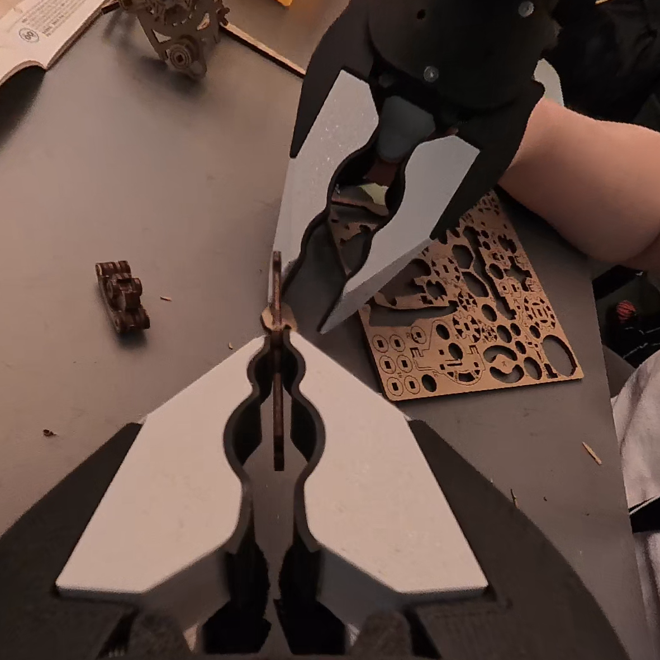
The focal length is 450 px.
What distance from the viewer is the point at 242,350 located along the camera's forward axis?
0.391ft

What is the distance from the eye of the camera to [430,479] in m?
0.082

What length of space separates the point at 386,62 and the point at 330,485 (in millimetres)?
186

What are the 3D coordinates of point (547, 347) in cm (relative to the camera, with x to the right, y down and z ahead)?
(14.6, 1.7, 33.1)

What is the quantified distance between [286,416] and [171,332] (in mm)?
62

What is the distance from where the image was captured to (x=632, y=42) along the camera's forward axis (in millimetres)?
1063

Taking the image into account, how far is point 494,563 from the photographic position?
0.067 m

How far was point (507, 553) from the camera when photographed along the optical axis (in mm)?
69

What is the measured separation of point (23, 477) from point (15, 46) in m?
0.208

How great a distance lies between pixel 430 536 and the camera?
70mm

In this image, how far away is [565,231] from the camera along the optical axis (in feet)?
1.325

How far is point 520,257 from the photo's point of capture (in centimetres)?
36.2

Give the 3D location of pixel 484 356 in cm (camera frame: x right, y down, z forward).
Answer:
(9.2, 2.1, 29.0)

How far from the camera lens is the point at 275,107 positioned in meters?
0.306

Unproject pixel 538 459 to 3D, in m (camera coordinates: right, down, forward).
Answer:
(0.118, 0.079, 0.269)

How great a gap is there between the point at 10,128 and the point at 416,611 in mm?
243
